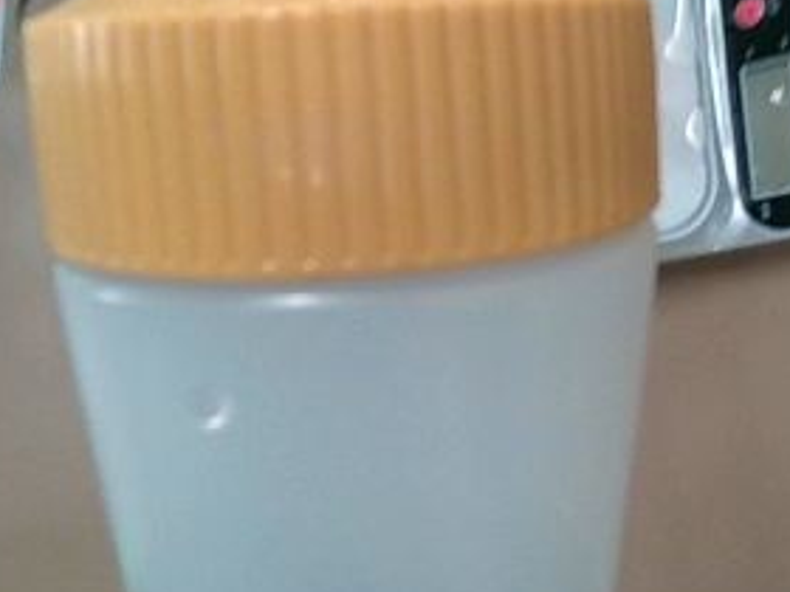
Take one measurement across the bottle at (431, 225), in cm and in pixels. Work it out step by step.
Actual size ~ 4.7 cm
Edge pixels: (49, 225), (650, 225)
Apparent size = 650 - 49 = 601 px
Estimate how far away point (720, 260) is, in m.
0.44
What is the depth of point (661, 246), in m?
0.42
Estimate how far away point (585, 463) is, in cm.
8.9
